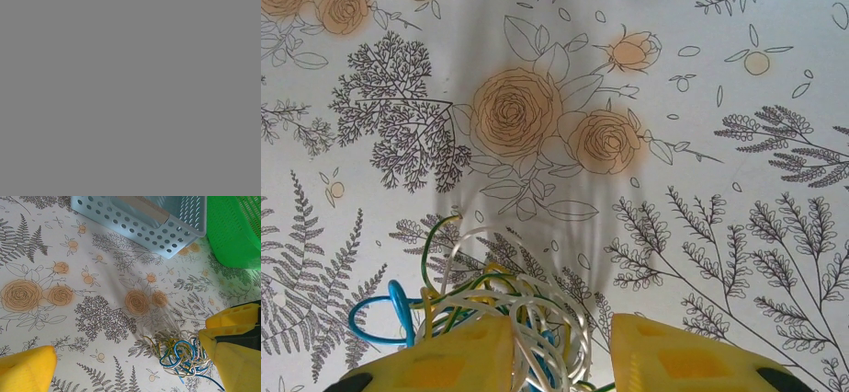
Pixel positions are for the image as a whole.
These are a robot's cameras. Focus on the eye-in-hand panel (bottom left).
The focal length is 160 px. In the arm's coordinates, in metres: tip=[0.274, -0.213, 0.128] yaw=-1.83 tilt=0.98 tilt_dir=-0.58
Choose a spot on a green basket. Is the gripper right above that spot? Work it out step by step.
Green basket: pixel (232, 237)
Where the gripper would land: (94, 362)
Offset right in the image: about 0.234 m
Offset up in the image: about 0.225 m
Image right, in the arm's axes = (cos(yaw), sin(yaw)) = (cos(-1.83), sin(-1.83)) = (-0.256, -0.967)
Image up, in the arm's axes = (-sin(yaw), cos(yaw)) = (0.967, -0.256)
Move = offset right * image right + offset up * image up = 0.234 * (-0.256, -0.967) + 0.225 * (0.967, -0.256) = (0.158, -0.284) m
Target = tip + move = (0.274, -0.213) + (0.158, -0.284) = (0.432, -0.497) m
Length of the move = sqrt(0.158^2 + (-0.284)^2) = 0.325 m
Lined up (within 0.02 m)? 0.325 >= 0.02, so no
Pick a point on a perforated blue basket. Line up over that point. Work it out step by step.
Perforated blue basket: pixel (138, 216)
Where the gripper would land: (94, 362)
Offset right in the image: about 0.034 m
Offset up in the image: about 0.198 m
Image right, in the arm's axes = (cos(yaw), sin(yaw)) = (cos(-1.83), sin(-1.83)) = (-0.256, -0.967)
Image up, in the arm's axes = (-sin(yaw), cos(yaw)) = (0.967, -0.256)
Move = offset right * image right + offset up * image up = 0.034 * (-0.256, -0.967) + 0.198 * (0.967, -0.256) = (0.183, -0.084) m
Target = tip + move = (0.274, -0.213) + (0.183, -0.084) = (0.457, -0.297) m
Length of the move = sqrt(0.183^2 + (-0.084)^2) = 0.201 m
Already lined up (within 0.02 m)? 0.201 >= 0.02, so no
